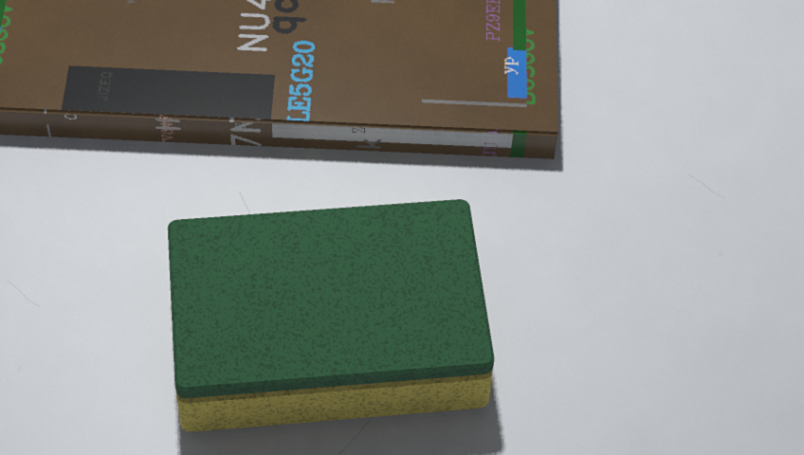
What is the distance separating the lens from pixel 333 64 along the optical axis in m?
0.62

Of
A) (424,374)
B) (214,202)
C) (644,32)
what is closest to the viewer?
(424,374)

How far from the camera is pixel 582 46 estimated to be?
0.65 m

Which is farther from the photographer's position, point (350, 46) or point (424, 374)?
point (350, 46)

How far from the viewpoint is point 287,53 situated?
2.054 feet

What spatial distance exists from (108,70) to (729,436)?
9.39 inches

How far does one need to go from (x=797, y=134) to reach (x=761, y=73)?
0.093 ft

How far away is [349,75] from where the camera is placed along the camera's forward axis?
0.62 meters

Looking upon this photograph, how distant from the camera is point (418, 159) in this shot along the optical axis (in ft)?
2.03

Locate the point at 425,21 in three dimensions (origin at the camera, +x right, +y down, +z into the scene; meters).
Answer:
(0.008, -0.072, 0.636)

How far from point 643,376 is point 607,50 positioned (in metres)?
0.13

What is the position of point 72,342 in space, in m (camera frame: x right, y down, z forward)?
(-0.103, 0.036, 0.575)

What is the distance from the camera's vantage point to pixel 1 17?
63.1 cm

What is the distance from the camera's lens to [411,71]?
623mm

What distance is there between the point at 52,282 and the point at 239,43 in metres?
0.11

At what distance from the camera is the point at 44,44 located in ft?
2.05

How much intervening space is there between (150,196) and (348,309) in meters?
0.09

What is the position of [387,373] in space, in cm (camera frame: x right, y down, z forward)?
(-0.4, 4.3, 54.1)

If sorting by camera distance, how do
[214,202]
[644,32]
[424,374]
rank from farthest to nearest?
[644,32] > [214,202] > [424,374]

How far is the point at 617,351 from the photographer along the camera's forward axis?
0.58 m

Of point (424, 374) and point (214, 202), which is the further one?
point (214, 202)

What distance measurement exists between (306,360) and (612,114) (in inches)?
6.20
